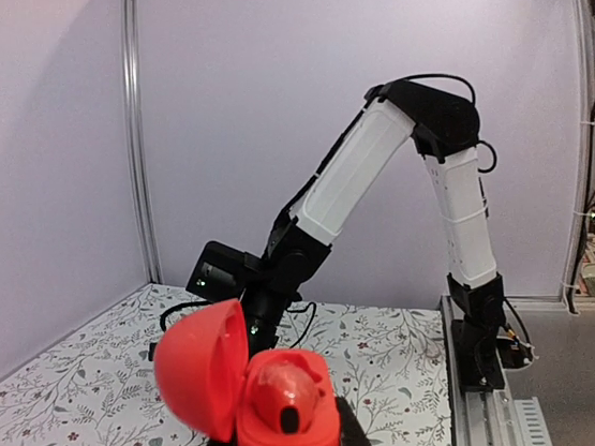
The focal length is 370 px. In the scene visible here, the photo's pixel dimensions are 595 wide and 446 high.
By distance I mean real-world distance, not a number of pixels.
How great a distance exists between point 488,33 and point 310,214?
1.741 ft

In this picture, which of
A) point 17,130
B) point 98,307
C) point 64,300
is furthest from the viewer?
point 98,307

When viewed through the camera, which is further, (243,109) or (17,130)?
(243,109)

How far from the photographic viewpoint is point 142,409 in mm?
443

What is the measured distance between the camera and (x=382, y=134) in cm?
40.0

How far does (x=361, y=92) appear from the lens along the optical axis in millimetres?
684

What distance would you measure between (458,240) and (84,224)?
0.731 m

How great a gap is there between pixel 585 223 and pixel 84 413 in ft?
3.132

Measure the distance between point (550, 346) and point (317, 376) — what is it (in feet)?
2.102

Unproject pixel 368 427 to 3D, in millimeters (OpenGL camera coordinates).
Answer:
(91, -258, -408)

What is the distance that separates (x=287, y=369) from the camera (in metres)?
0.067

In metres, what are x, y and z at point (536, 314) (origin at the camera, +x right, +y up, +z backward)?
(0.484, -0.182, -0.616)

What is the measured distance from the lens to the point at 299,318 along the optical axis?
0.699m

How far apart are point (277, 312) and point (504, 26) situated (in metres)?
0.663

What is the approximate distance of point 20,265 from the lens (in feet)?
1.803

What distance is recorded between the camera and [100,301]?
0.754 m

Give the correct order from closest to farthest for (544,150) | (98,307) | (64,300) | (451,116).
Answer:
1. (451,116)
2. (544,150)
3. (64,300)
4. (98,307)

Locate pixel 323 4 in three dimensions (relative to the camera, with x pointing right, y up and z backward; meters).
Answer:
(0.055, 0.444, -0.655)

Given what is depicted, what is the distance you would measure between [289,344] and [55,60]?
2.411 ft

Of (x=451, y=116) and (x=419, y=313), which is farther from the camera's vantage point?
(x=419, y=313)

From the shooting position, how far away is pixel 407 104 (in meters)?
0.377

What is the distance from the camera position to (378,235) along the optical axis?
2.461 ft
